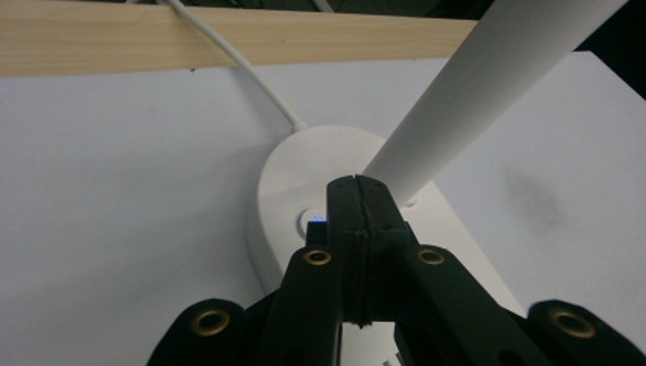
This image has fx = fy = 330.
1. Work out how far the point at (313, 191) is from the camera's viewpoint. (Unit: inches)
5.8 inches
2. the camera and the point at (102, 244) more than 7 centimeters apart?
Yes
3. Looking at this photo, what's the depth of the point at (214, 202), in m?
0.162 meters
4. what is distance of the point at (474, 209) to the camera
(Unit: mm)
224 millimeters
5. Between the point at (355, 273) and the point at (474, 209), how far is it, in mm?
174 millimeters
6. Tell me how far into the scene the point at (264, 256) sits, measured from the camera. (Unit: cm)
13.5 centimeters
